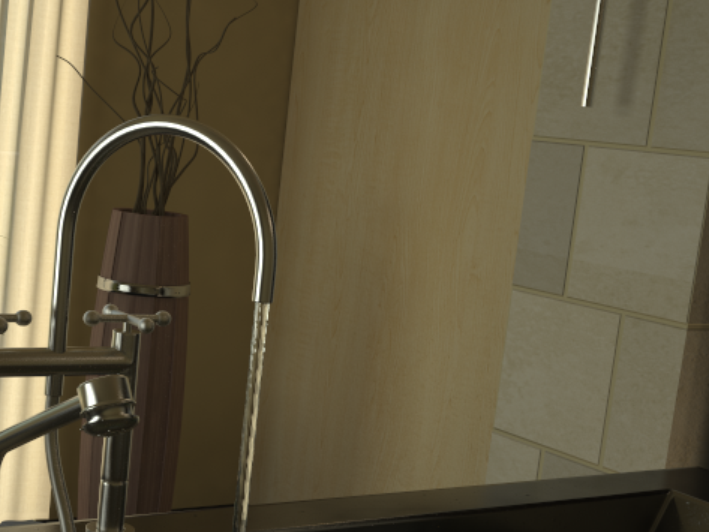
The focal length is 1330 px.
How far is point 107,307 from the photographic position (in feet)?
4.70

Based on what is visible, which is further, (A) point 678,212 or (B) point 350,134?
(B) point 350,134

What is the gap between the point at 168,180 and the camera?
308cm

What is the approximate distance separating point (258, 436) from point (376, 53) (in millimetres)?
1258

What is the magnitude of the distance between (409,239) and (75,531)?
225cm

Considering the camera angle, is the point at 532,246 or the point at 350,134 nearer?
the point at 532,246

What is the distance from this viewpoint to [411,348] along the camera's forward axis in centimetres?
358

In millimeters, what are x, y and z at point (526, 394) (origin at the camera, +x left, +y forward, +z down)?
(-356, 2771, 268)

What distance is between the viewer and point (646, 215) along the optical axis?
100 inches

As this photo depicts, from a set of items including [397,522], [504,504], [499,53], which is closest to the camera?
[397,522]

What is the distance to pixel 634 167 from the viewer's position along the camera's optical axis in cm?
257

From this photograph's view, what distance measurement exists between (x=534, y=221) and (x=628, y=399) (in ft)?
1.43

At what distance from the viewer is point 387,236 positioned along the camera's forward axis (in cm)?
368

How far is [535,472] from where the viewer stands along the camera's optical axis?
2.74m

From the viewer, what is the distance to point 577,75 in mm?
2693

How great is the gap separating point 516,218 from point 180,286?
84 centimetres

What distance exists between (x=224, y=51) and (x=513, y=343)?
155 centimetres

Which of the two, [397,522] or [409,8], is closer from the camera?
[397,522]

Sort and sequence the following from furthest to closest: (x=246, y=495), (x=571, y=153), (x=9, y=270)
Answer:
(x=9, y=270) → (x=571, y=153) → (x=246, y=495)

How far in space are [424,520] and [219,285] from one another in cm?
245

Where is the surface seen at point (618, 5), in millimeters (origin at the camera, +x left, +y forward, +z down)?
(-501, 2616, -495)

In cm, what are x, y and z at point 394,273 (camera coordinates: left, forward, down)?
(-11, 365, 2)

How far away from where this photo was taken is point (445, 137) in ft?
11.5
